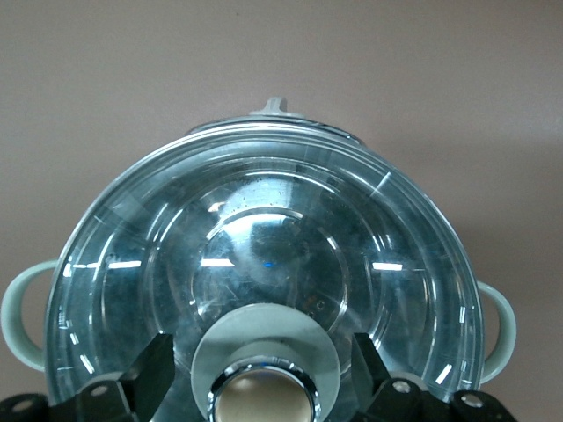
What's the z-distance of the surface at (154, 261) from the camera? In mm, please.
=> About 204 mm.
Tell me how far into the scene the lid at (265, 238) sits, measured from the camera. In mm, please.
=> About 198 mm.
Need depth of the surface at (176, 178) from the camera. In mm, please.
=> About 187 mm.
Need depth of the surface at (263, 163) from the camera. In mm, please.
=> About 190 mm.
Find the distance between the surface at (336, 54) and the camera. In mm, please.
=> About 308 mm.
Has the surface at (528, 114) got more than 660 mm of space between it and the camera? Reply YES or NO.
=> NO.
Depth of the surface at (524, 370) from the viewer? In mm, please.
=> About 341 mm.
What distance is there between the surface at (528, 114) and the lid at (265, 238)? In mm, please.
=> About 289 mm.
